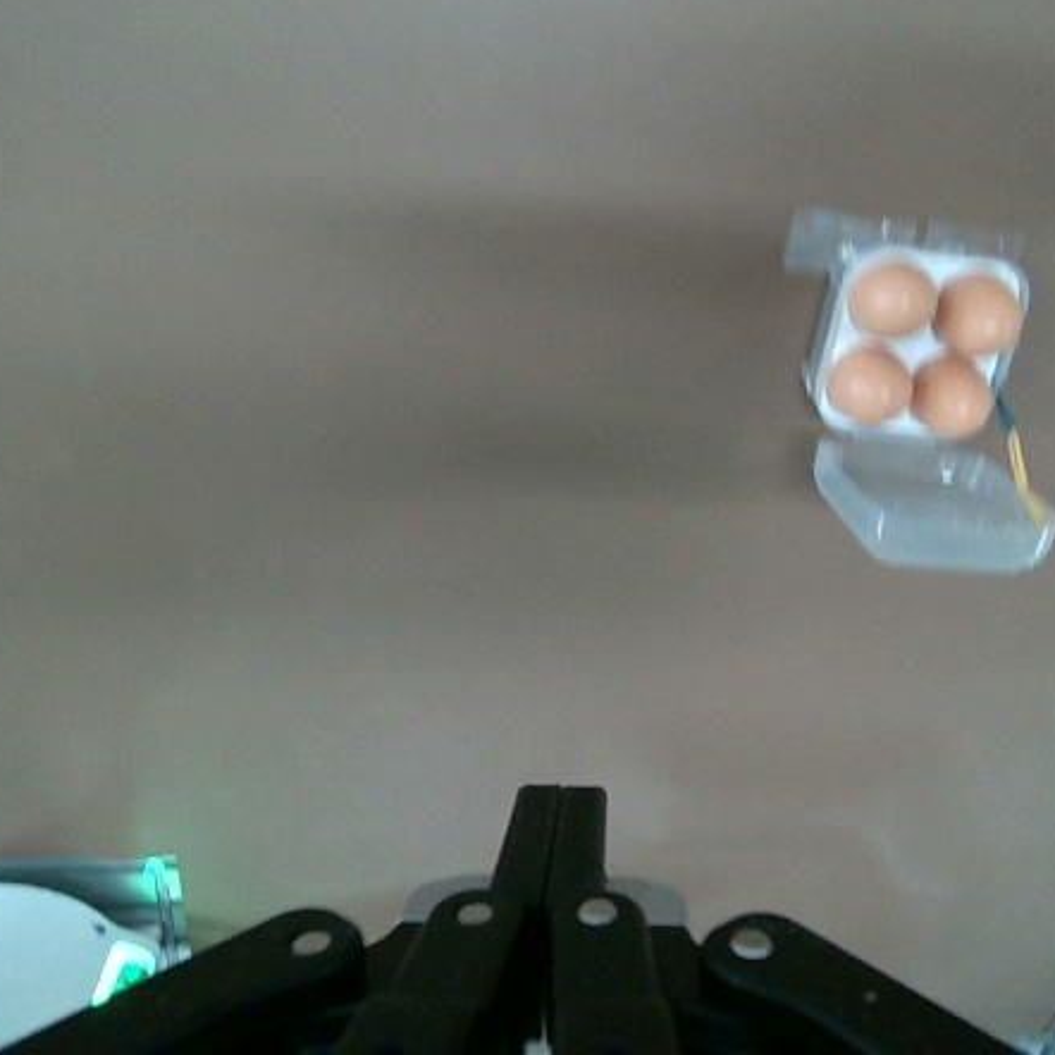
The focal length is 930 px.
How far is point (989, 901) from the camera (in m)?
0.768
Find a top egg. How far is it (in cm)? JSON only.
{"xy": [891, 301], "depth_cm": 45.9}
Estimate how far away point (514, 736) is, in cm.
61.2
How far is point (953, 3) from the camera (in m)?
0.434
